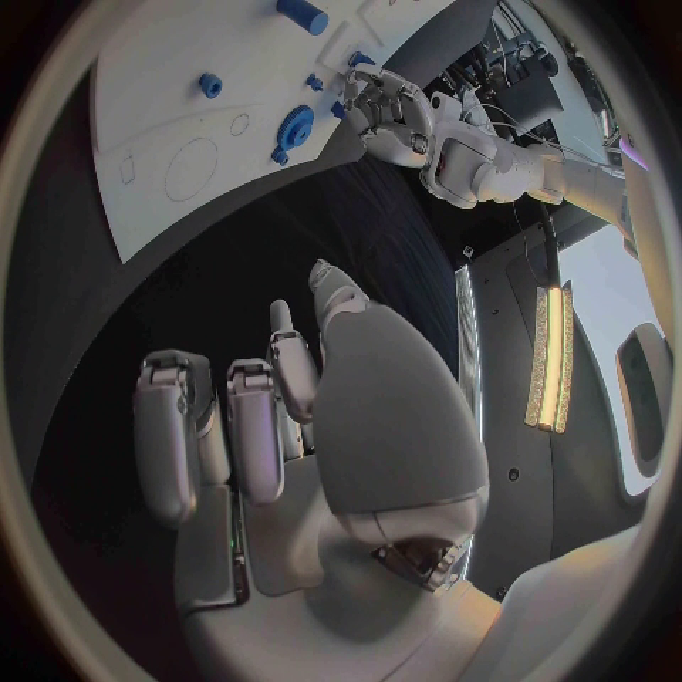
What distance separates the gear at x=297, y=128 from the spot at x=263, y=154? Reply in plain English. Looks like 56 mm.
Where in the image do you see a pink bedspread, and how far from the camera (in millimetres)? I can't spot any pink bedspread.
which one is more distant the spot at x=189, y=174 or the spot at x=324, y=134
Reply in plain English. The more distant is the spot at x=324, y=134.
